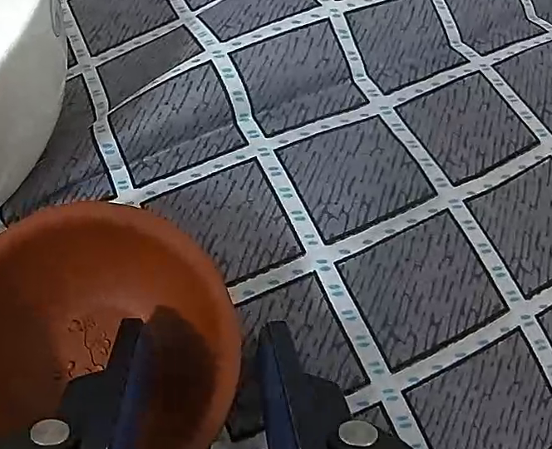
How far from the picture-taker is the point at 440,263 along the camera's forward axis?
134mm

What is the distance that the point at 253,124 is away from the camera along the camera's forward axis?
0.158 m

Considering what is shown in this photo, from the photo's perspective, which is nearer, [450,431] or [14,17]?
[450,431]

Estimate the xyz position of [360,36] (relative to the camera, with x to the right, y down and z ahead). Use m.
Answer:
(0.030, -0.064, 0.166)

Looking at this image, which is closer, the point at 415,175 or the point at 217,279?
the point at 217,279

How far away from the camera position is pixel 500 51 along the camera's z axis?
0.555ft

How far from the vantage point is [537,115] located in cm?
15.4

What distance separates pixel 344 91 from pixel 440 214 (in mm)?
54

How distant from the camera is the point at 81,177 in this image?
5.82 inches

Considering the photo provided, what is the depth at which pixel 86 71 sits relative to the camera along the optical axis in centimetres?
17.4

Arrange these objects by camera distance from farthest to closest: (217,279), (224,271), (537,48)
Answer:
(537,48), (224,271), (217,279)

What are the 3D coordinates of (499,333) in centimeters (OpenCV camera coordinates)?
(6.0, 2.8, 12.4)

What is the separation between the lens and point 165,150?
6.01 inches

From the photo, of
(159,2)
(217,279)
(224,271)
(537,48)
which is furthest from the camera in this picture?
(159,2)

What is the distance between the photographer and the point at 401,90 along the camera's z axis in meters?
0.164

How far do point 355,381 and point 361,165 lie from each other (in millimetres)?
63

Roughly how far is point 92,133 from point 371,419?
0.383ft

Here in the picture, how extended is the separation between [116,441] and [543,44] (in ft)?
0.621

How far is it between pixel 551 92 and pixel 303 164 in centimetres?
9.4

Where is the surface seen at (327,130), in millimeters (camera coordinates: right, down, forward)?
(16, -29, 157)

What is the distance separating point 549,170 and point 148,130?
4.98 inches

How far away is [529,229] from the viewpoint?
0.137 meters

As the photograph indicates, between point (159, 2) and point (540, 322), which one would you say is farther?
point (159, 2)
